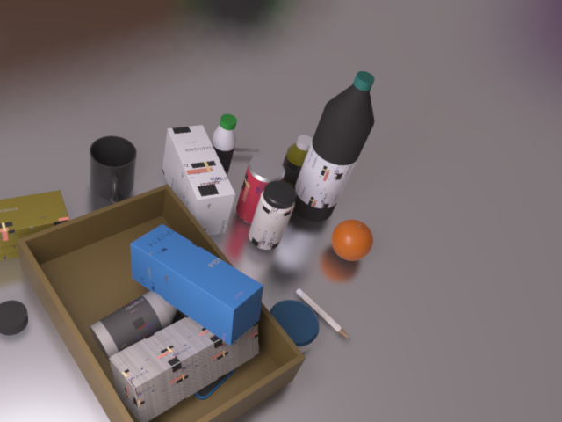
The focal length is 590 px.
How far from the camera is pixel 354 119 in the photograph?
965 millimetres

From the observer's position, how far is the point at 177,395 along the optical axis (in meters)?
0.808

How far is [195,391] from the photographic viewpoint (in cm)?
83.0

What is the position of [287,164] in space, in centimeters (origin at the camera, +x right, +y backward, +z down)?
(1.3, -114.9, -9.0)

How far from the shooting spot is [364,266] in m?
1.099

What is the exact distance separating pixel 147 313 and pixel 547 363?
27.75 inches

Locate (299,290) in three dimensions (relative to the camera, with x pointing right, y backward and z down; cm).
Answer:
(3.1, -101.5, 13.6)

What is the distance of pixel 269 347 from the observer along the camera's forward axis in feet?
3.013

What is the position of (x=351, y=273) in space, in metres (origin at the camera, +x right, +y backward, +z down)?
(0.129, -1.080, 0.114)

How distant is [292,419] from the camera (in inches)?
34.35

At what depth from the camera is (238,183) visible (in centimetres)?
116.0

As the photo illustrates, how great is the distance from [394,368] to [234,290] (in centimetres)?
33.8

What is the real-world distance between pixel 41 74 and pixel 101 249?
1.553 feet

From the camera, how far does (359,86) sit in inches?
37.12

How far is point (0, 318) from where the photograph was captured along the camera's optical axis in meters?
0.841

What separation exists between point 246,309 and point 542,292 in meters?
0.667

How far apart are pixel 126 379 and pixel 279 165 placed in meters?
0.453

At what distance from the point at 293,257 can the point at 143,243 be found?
313mm

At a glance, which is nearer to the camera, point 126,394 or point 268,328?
point 126,394
